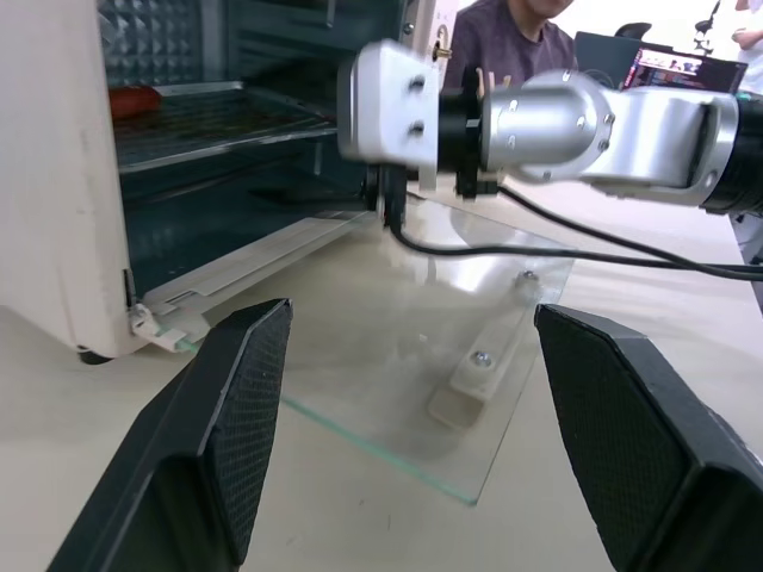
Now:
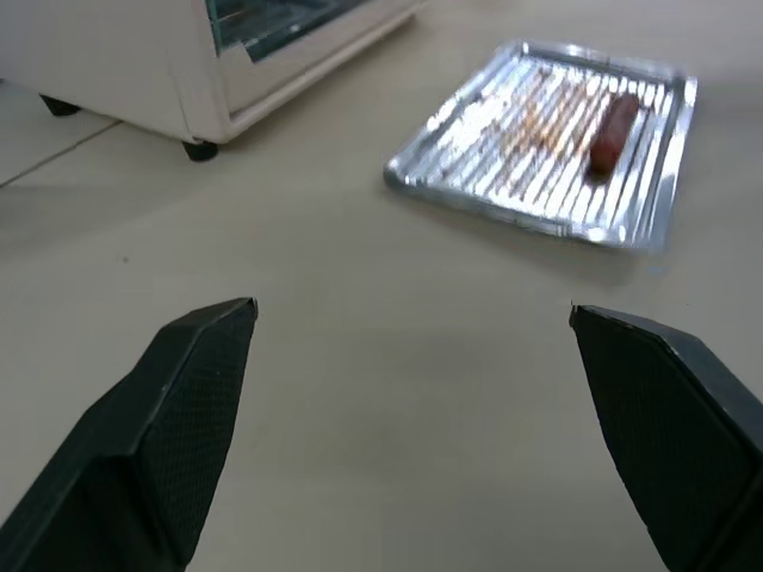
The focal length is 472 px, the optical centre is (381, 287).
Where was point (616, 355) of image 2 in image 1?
on the gripper
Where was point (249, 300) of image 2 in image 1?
on the gripper
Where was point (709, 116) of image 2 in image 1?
hidden
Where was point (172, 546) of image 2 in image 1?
on the gripper
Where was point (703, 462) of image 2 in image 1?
on the gripper
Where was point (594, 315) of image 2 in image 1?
on the gripper
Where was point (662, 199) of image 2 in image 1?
hidden
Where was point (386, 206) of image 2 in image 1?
hidden
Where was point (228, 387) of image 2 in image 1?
on the gripper
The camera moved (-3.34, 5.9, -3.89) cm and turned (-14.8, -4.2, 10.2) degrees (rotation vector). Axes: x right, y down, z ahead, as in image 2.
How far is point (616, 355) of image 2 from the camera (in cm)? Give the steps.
In image 1: it moves with the camera, so can't triangulate
Depth ≈ 8.3 cm
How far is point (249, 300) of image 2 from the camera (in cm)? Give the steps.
In image 1: it moves with the camera, so can't triangulate
Depth ≈ 9.9 cm
